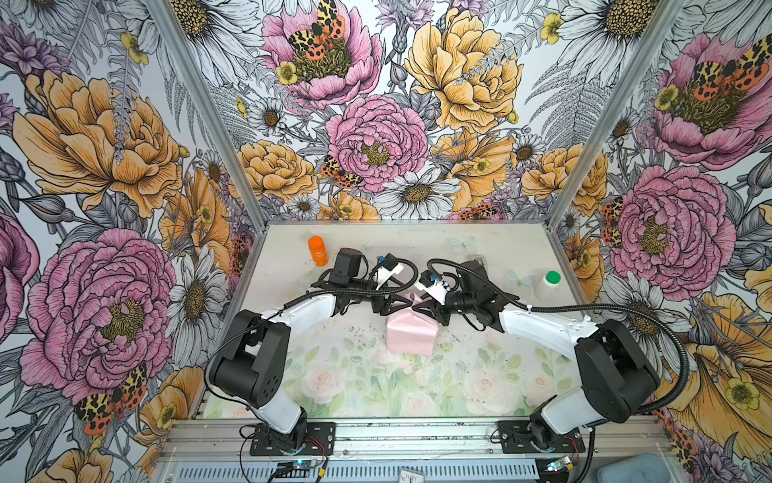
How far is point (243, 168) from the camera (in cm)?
109.4
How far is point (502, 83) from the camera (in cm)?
89.1
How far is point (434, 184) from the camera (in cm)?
114.8
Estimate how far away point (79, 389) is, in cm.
54.6
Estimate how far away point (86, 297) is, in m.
0.561
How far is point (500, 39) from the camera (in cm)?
81.0
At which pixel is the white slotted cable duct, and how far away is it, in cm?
(440, 470), 71.3 cm
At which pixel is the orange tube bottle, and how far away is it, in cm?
(317, 248), 105.1 cm
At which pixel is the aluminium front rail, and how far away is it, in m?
(421, 438), 0.765 m
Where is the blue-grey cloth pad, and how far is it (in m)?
(649, 466), 0.687 m
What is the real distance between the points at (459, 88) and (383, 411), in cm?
92.9
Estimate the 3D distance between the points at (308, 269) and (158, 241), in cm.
45.4
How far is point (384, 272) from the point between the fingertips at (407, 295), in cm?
12.3
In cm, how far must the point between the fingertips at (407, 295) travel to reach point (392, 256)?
13.7
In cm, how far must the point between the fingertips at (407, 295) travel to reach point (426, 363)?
21.3
